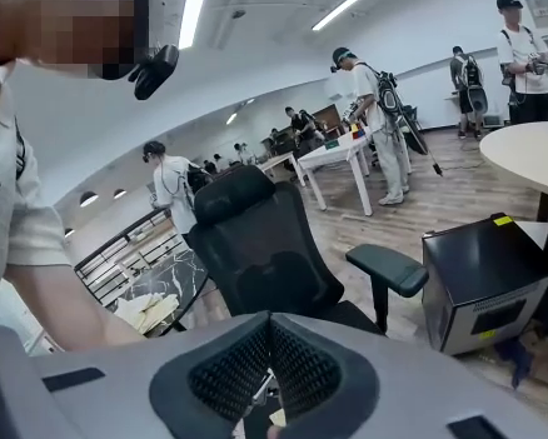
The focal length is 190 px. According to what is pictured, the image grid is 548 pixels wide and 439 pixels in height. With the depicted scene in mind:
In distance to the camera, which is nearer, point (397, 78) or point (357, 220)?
point (357, 220)

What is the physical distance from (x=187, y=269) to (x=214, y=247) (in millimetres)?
368

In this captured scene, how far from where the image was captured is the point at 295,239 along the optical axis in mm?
792

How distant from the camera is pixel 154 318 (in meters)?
0.681

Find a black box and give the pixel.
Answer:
(497,285)

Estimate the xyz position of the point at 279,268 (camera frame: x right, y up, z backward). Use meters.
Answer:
(0.024, -0.206, -0.775)

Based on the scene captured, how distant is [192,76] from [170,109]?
36.54 inches

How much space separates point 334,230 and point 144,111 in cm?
426.9

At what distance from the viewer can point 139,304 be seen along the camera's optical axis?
0.751m

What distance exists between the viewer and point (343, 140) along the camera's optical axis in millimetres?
2258

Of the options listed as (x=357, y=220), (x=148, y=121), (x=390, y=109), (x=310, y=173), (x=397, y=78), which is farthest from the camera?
(x=397, y=78)

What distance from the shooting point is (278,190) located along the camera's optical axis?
2.711 feet

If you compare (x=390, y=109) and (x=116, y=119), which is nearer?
(x=390, y=109)

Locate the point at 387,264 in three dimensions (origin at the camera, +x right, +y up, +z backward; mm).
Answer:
(289, -114, -433)

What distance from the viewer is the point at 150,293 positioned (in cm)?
92.3

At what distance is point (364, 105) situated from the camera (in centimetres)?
171.9

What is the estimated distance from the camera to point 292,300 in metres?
0.758

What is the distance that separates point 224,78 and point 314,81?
3038mm
